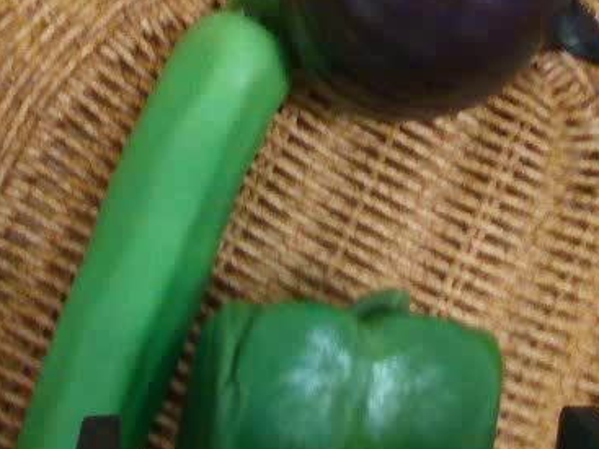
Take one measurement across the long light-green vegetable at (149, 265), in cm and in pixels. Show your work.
Actual size: about 2.8 cm
Edges: (92, 242), (205, 288)
Apparent size = sqrt((205 - 92)^2 + (288 - 242)^2) = 122 px
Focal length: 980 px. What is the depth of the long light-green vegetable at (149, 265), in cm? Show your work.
Distance = focal length * actual size / apparent size = 980 * 2.8 / 122 = 22.5 cm
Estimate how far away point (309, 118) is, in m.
0.25
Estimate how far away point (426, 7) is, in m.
0.20
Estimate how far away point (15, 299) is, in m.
0.25
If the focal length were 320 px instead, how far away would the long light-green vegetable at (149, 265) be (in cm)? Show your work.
Distance = focal length * actual size / apparent size = 320 * 2.8 / 122 = 7.3 cm
